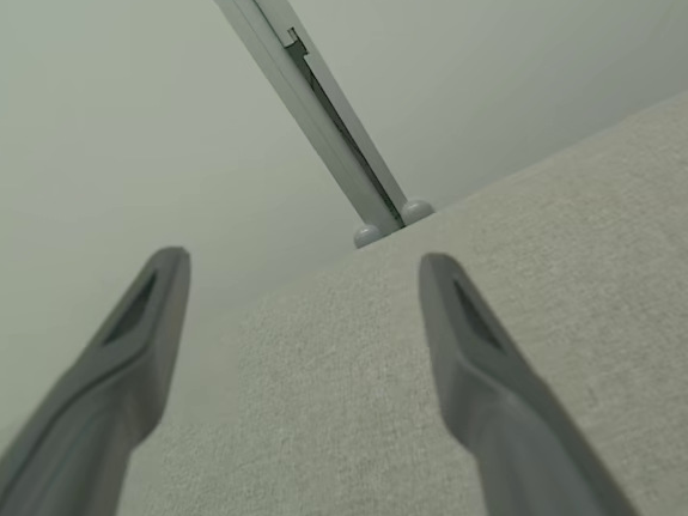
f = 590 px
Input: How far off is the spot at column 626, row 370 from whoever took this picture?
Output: Approximately 0.239 meters.
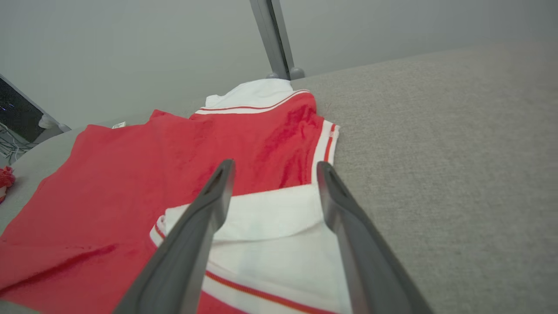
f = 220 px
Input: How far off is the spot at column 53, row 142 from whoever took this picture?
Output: Approximately 0.416 meters.
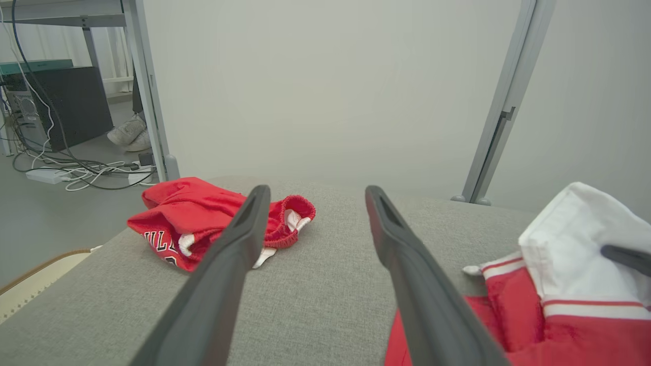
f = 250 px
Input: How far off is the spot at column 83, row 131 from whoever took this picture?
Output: Approximately 1.513 meters.
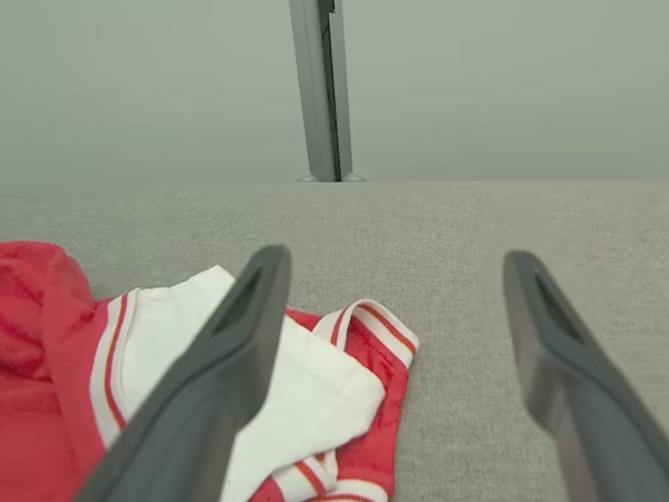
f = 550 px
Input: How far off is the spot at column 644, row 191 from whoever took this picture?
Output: Approximately 0.426 meters.
